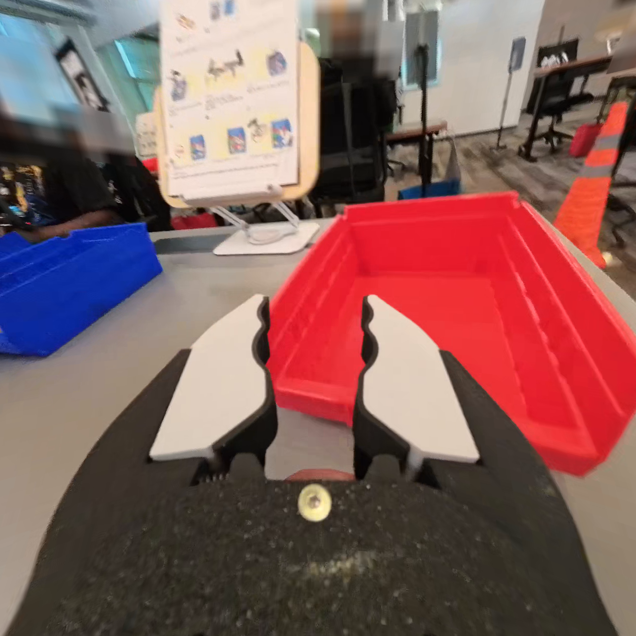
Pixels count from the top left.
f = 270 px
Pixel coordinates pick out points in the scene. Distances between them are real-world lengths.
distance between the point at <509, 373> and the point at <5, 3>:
684.6cm.
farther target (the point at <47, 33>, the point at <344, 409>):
The point at <47, 33>.
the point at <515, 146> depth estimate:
399.7cm.
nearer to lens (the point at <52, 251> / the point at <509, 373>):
The point at <509, 373>.
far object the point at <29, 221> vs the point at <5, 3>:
The point at <5, 3>.
